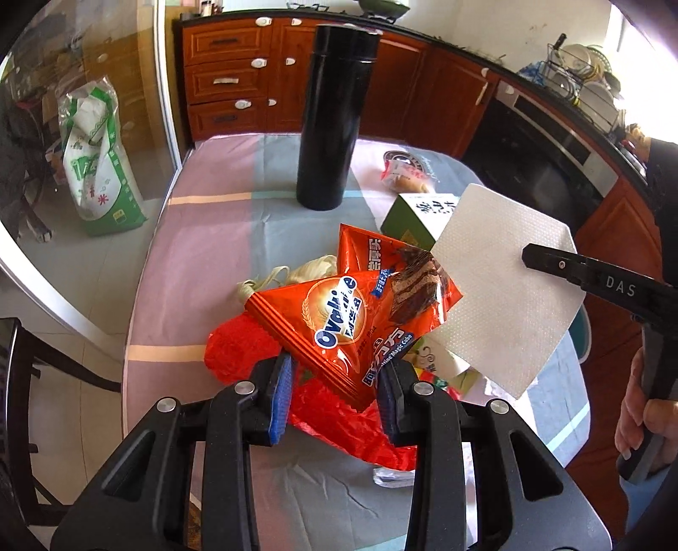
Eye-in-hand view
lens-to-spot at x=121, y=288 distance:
701 millimeters
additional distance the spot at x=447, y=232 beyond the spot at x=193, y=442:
128 millimeters
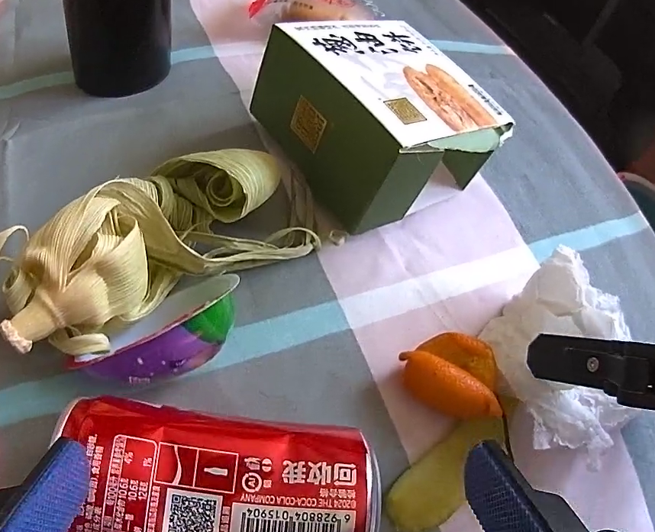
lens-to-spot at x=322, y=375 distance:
190 millimeters
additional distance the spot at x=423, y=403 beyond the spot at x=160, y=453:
82 millimeters
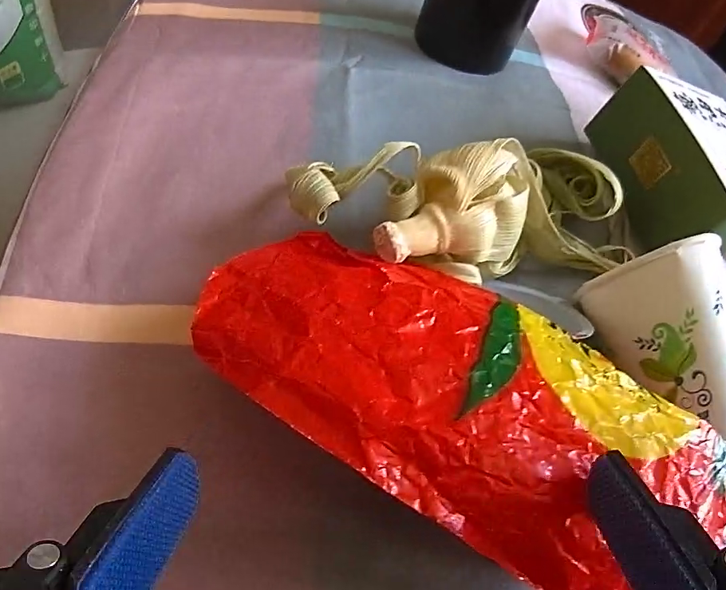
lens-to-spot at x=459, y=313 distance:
130 millimeters
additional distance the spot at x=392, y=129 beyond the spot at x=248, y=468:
82 millimeters
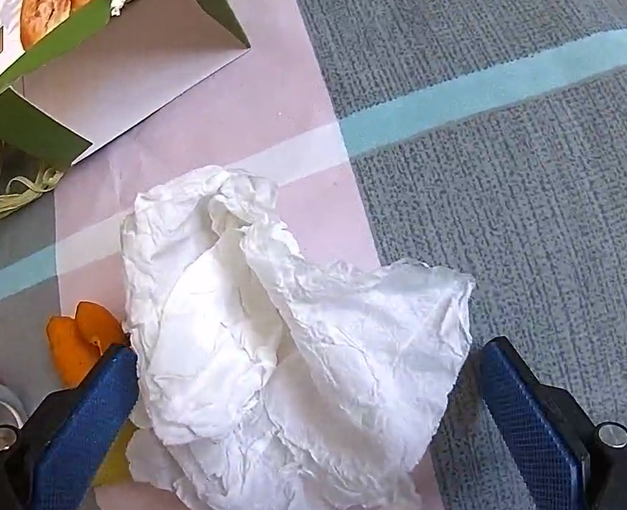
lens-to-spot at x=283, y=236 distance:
99 millimeters
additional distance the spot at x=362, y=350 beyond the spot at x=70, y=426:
23 millimeters
